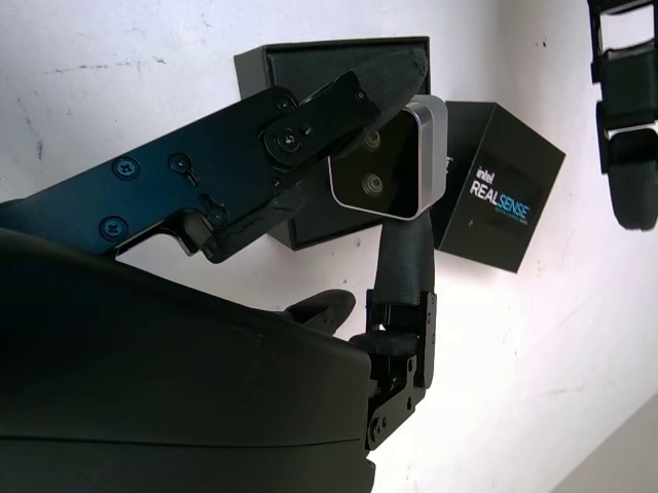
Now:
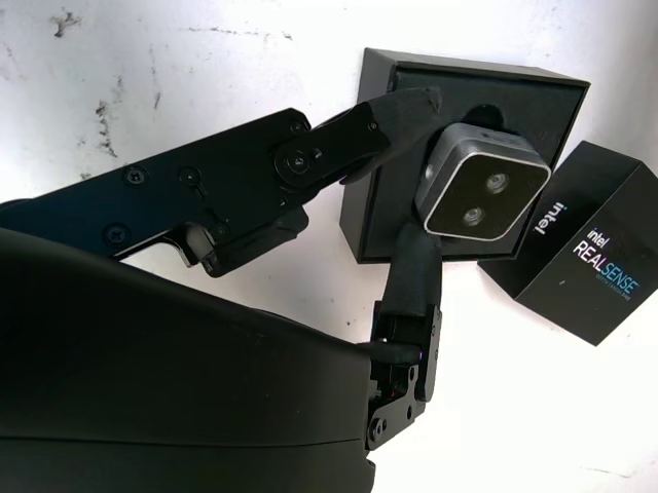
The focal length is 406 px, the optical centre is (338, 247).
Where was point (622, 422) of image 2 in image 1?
[560, 340]
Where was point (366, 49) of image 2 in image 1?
[235, 57]
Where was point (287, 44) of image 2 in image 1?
[161, 68]
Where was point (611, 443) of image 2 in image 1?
[557, 362]
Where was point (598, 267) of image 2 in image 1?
[494, 201]
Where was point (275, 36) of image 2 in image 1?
[147, 62]
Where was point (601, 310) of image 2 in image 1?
[510, 239]
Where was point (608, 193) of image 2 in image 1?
[479, 135]
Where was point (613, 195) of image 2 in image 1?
[484, 135]
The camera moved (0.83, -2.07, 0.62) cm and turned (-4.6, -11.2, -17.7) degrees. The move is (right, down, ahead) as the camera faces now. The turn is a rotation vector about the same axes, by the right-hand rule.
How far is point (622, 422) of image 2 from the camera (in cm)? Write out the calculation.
Match in image 1: (560, 340)
Lens distortion: small
Without the rotation = (560, 340) rotated by (4.6, 11.2, 17.7) degrees = (628, 399)
Parallax in y = 399 − 422 = -23 px
Pixels from centre = 399 − 247 = 152 px
Depth = (focal length × move down − pixels from centre × move ahead) / parallax = (406 × (-2.07) − 152 × 0.62) / (-23) = (-840.42 − 94.24) / (-23) = -934.66 / (-23) = 40.6 cm
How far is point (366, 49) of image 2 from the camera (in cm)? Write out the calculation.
Match in image 1: (235, 57)
Lens distortion: small
Without the rotation = (235, 57) rotated by (4.6, 11.2, 17.7) degrees = (381, 8)
Parallax in y = 8 − 49 = -41 px
Pixels from centre = 8 − 247 = -239 px
Depth = (focal length × move down − pixels from centre × move ahead) / parallax = (406 × (-2.07) − (-239) × 0.62) / (-41) = (-840.42 − (-148.18)) / (-41) = -692.24 / (-41) = 16.9 cm
